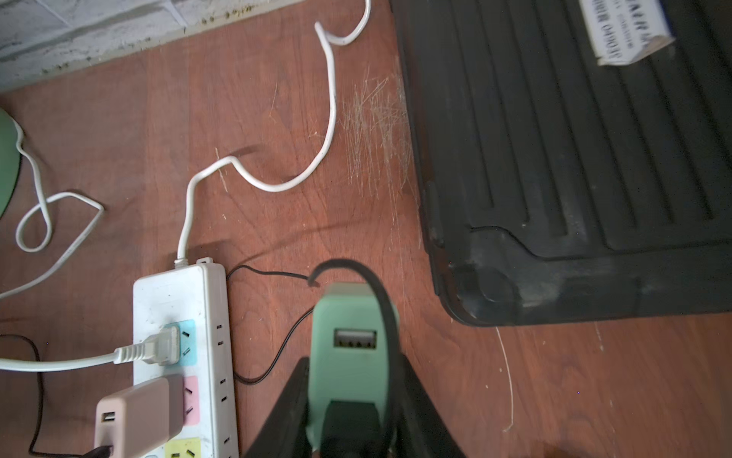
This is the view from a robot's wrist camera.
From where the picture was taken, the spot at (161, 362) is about 20.7 centimeters away.
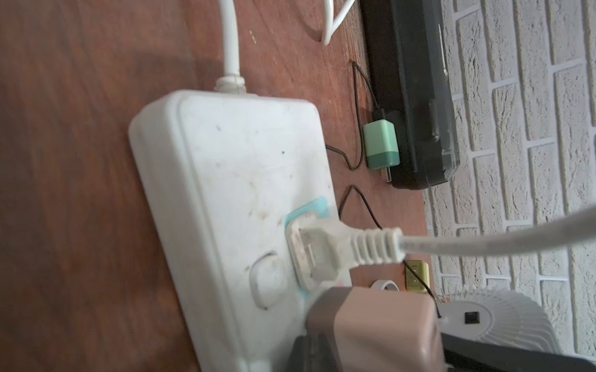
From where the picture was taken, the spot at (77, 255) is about 7.4 centimeters away.
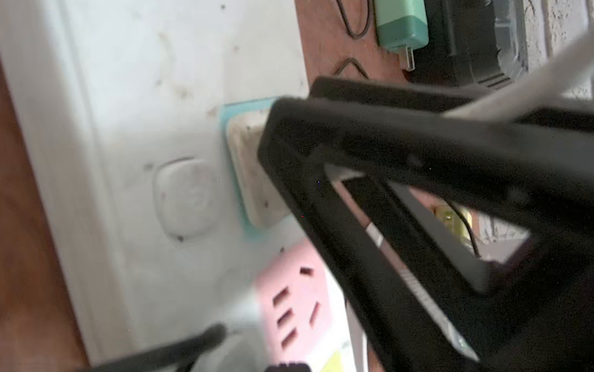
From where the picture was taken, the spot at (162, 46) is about 7.7 centimeters away.
